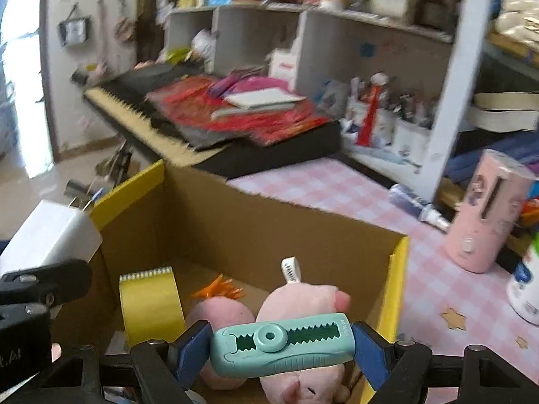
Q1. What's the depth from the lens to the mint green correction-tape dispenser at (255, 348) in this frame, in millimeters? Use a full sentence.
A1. From the viewpoint of this photo, the mint green correction-tape dispenser at (255, 348) is 132 millimeters away.

